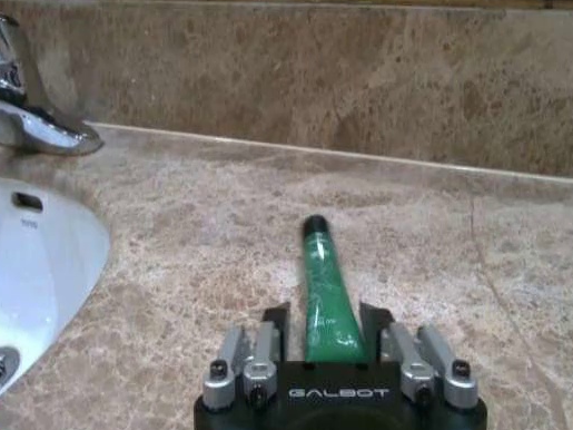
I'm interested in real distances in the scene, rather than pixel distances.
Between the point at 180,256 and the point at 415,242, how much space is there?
0.19 metres

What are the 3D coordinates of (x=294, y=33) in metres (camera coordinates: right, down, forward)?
(0.009, -0.148, 0.393)

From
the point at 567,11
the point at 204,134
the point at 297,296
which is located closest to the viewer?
the point at 297,296

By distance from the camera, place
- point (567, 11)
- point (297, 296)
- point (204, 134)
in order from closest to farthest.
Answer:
point (297, 296)
point (567, 11)
point (204, 134)

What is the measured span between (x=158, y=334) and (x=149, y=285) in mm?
43

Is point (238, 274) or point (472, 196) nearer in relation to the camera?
point (238, 274)

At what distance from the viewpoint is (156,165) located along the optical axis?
0.41m

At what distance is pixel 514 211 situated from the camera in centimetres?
31.6

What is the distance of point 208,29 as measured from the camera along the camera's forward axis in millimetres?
422

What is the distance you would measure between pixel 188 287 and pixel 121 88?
313 millimetres

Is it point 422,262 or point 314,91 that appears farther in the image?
point 314,91

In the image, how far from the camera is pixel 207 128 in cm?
46.5

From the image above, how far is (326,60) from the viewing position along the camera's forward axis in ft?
1.28

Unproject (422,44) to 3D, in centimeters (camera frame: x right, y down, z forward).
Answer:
(13.7, -13.0, 35.6)

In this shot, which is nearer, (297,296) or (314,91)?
(297,296)

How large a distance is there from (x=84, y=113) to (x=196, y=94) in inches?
7.12

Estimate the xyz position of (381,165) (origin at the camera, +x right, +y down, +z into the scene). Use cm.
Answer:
(10.5, -4.1, 39.4)

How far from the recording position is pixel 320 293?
0.22m

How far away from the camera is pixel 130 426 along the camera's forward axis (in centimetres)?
18.7

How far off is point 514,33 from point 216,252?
31.3 cm

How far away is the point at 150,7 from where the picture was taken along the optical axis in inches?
17.14

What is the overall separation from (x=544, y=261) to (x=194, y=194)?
30.6cm

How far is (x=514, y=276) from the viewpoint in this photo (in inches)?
9.98
